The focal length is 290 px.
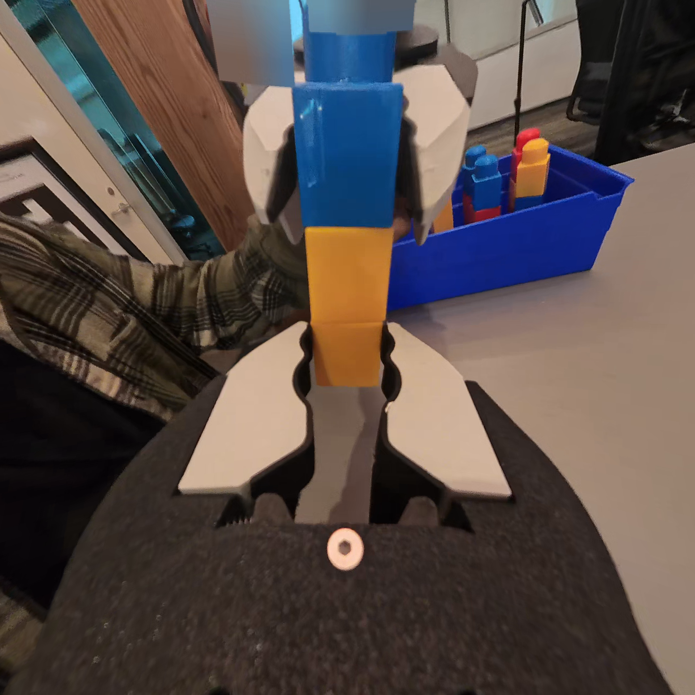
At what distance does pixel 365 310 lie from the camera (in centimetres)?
11.7

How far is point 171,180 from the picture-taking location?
3746mm

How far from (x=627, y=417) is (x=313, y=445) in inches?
10.92

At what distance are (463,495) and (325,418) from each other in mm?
268

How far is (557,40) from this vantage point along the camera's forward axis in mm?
3473

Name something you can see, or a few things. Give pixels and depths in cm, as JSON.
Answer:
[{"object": "blue bin", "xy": [508, 259], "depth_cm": 35.3}, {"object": "yellow block", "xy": [348, 274], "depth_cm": 10.8}, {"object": "grey table", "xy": [564, 395], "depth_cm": 25.8}, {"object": "plaid sleeve", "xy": [113, 300], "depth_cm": 30.6}, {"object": "blue block", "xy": [348, 150], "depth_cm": 8.5}]

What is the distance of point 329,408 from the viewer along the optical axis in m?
0.331

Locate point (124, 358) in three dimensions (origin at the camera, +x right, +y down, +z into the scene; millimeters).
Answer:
(-215, 11, 281)

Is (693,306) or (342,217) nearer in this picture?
(342,217)

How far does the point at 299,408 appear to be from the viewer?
0.268ft

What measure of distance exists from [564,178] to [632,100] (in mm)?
2050

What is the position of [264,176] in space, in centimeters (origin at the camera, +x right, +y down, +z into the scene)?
(-2.7, -5.6, 9.6)

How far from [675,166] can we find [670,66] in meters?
1.889

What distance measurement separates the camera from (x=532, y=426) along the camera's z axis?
0.247 metres

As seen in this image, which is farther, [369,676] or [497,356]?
[497,356]

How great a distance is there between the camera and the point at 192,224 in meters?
3.544

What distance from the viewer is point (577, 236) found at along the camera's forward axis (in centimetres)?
32.7

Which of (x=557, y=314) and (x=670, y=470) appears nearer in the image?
(x=670, y=470)
